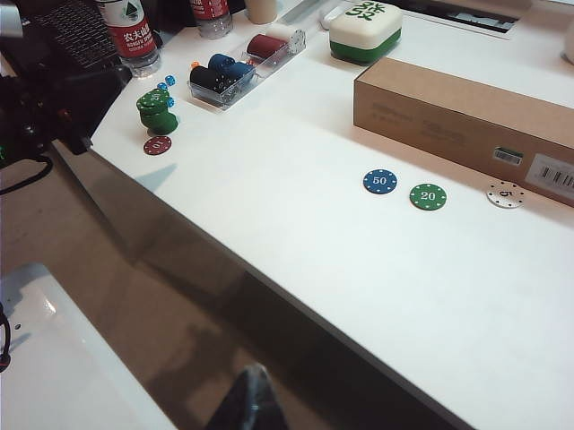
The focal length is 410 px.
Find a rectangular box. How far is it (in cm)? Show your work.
Location: (466, 117)
Endpoints: (457, 162), (486, 84)
Size in pixels = √((486 − 457)² + (162 − 84)²) = 83 px
Actual size ≈ 9.1 cm
Depth = focal length × actual size ÷ size in pixels = 410 × 9.1 ÷ 83 = 45.0 cm
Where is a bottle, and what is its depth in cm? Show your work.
Location: (125, 32)
Endpoints: (113, 42), (149, 26)
Size in pixels = √((149 − 113)² + (42 − 26)²) = 39 px
Actual size ≈ 6.3 cm
Depth = focal length × actual size ÷ size in pixels = 410 × 6.3 ÷ 39 = 66.2 cm
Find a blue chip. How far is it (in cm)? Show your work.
Location: (379, 180)
Endpoints: (362, 181), (397, 181)
Size in pixels = 397 − 362 = 35 px
Actual size ≈ 4.0 cm
Depth = focal length × actual size ÷ size in pixels = 410 × 4.0 ÷ 35 = 46.9 cm
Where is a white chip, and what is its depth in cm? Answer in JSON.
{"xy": [506, 195], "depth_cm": 43.9}
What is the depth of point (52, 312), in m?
0.419
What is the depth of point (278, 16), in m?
0.787
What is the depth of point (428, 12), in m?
0.721
